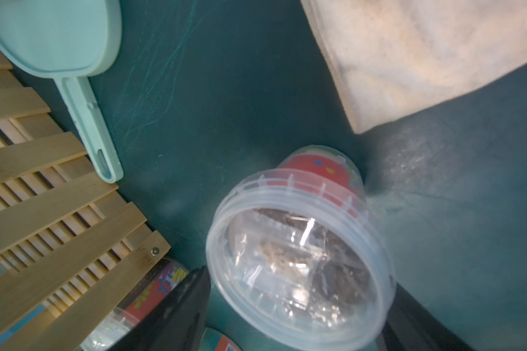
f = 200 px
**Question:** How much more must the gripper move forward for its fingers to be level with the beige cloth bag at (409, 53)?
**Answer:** Roughly 3.3 cm

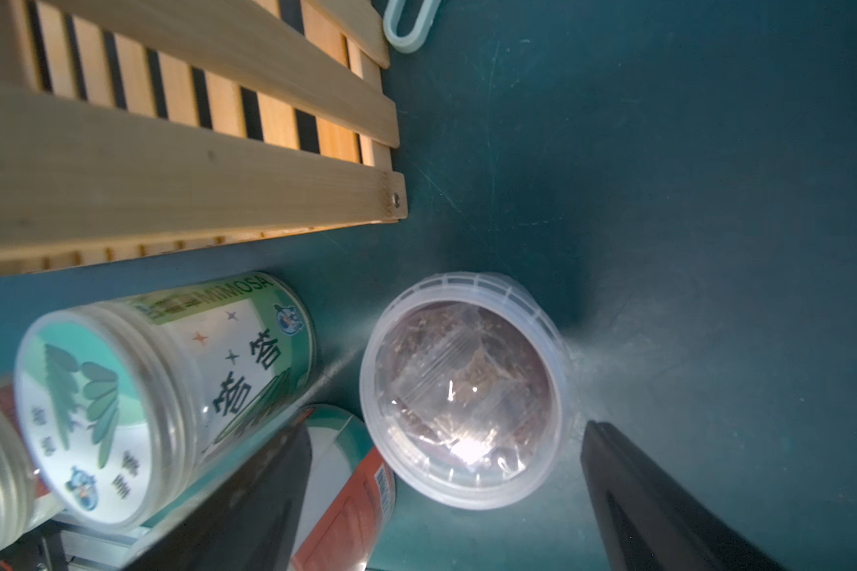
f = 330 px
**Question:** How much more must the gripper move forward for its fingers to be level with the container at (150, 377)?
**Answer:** Roughly 2.5 cm

